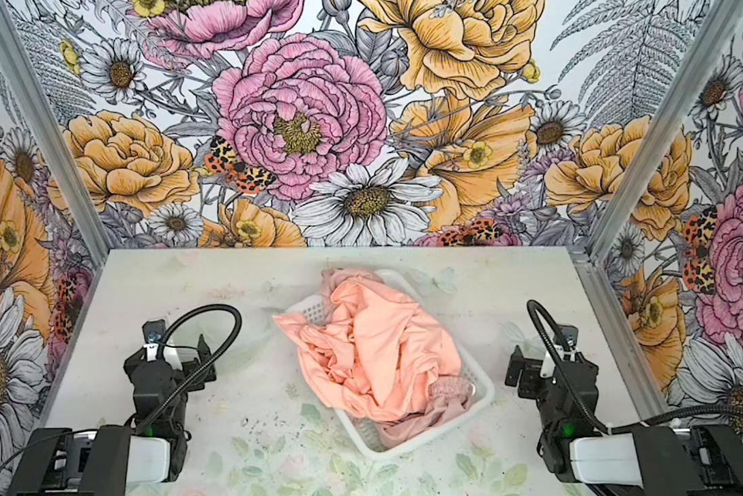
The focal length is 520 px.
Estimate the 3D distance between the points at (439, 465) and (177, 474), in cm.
44.6
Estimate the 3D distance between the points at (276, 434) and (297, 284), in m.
0.358
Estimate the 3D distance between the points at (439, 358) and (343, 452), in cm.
24.0
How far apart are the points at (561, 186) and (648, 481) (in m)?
0.791
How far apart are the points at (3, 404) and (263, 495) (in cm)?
48.0
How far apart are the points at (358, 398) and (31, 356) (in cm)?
62.8
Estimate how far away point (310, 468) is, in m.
0.901
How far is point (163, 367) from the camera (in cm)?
74.7
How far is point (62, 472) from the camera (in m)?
0.525
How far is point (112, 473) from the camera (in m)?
0.487
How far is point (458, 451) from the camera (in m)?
0.925
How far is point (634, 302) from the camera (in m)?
1.144
